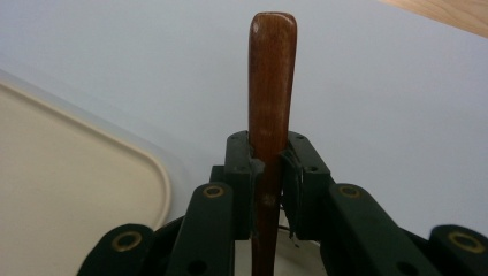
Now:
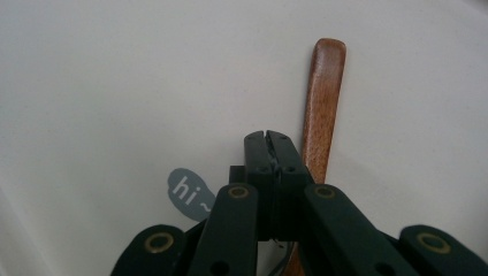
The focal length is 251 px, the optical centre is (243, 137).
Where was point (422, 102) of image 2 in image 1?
[53, 224]
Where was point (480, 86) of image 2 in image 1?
[92, 199]
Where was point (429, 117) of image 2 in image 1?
[57, 235]
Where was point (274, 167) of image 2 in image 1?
on the gripper
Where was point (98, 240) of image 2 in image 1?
out of view
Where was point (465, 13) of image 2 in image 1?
[85, 144]
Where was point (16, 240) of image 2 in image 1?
out of view
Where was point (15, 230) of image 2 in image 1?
out of view
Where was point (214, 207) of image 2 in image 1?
on the gripper
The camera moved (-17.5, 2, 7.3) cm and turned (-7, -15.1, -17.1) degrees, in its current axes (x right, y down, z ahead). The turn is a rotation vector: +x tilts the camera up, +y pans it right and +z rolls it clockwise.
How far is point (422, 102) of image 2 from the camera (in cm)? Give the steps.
Match in image 1: (53, 224)
Lens distortion: small
Without the rotation = (53, 224) rotated by (7, 15.1, 17.1) degrees = (134, 141)
Disparity in x = 134 - 422 = -288 px
Pixels from centre = 134 - 243 = -109 px
Depth = (focal length × move right - pixels from centre × move ahead) / disparity = (251 × (-17.5) - (-109) × 7.3) / (-288) = (-4392.5 - (-795.7)) / (-288) = -3596.8 / (-288) = 12.5 cm
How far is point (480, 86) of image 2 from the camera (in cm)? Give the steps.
Match in image 1: (92, 199)
Lens distortion: small
Without the rotation = (92, 199) rotated by (7, 15.1, 17.1) degrees = (166, 131)
Disparity in x = 166 - 480 = -314 px
Pixels from centre = 166 - 243 = -77 px
Depth = (focal length × move right - pixels from centre × move ahead) / disparity = (251 × (-17.5) - (-77) × 7.3) / (-314) = (-4392.5 - (-562.1)) / (-314) = -3830.4 / (-314) = 12.2 cm
